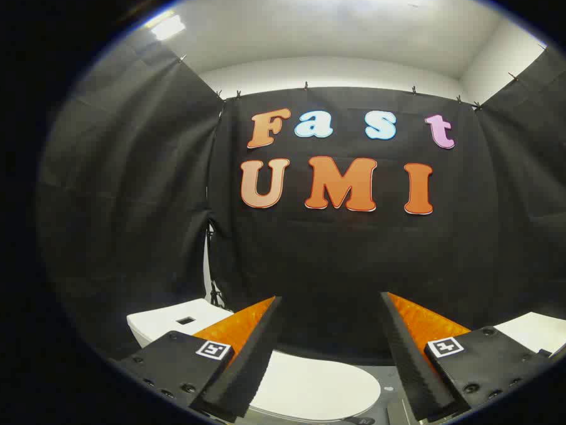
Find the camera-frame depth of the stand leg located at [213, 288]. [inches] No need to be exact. About 53 in
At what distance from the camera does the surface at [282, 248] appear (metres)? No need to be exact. About 1.17 m
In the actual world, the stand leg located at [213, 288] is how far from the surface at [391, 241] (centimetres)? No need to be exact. About 124 cm
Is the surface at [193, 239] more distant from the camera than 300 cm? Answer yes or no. No
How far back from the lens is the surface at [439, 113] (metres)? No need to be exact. About 0.89 m
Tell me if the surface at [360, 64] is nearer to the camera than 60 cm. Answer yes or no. No
